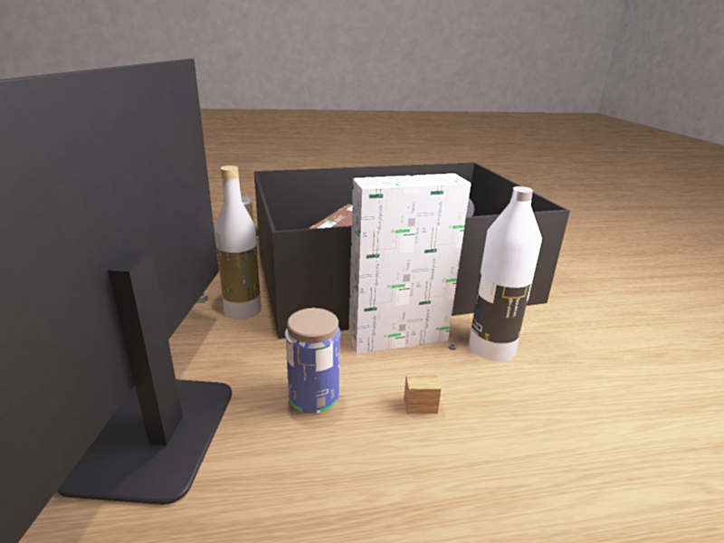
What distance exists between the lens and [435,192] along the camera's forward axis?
75.4 cm

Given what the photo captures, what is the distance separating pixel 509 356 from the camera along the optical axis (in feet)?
2.809

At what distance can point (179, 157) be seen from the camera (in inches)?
27.20

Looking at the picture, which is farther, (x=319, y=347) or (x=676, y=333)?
(x=676, y=333)

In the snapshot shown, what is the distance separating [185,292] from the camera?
0.742m

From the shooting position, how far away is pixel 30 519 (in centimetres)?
42.7

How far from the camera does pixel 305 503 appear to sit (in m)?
0.583

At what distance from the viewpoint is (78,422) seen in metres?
0.489

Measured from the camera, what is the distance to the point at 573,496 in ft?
1.988

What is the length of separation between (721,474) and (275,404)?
0.644m

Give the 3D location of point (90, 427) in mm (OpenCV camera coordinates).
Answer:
(-297, 170, 510)

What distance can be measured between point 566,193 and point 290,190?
1.180 meters

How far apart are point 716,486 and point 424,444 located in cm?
39.0

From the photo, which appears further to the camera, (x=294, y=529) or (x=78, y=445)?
(x=294, y=529)

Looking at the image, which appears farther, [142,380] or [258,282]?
[258,282]

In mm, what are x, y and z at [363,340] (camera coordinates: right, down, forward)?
(2, 126, 849)

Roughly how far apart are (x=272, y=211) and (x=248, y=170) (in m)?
0.853
